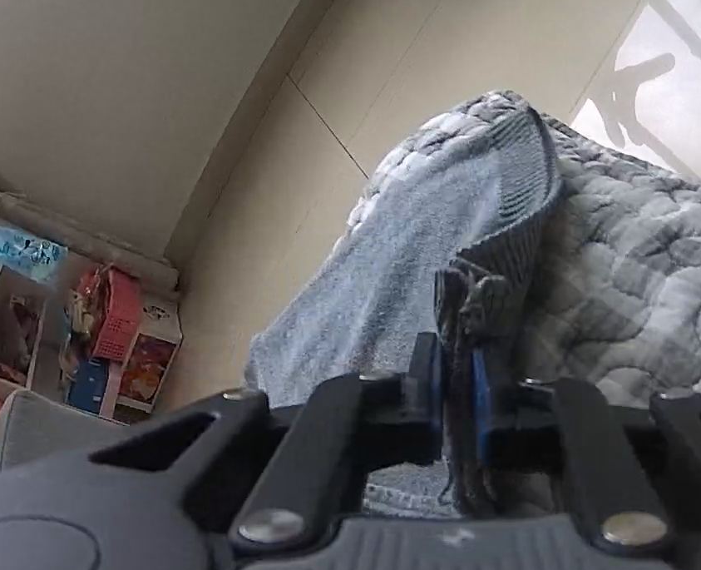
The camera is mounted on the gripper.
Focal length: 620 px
How far apart are point x=640, y=239 and point x=654, y=324 in real space, point to point? 0.1 ft
What depth would a depth sensor at the camera report for point x=273, y=269? 4.8 ft
Compute the depth of point x=172, y=49 in camera coordinates. 5.9 ft
